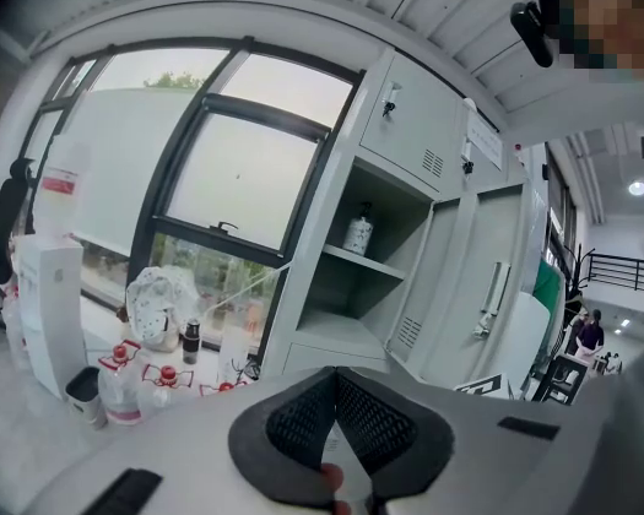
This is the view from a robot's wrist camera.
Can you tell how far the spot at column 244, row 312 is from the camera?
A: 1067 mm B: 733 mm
A: 1067 mm
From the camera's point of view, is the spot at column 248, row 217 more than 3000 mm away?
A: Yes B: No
B: No
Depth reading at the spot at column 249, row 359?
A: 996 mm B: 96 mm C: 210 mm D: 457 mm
A: 996 mm
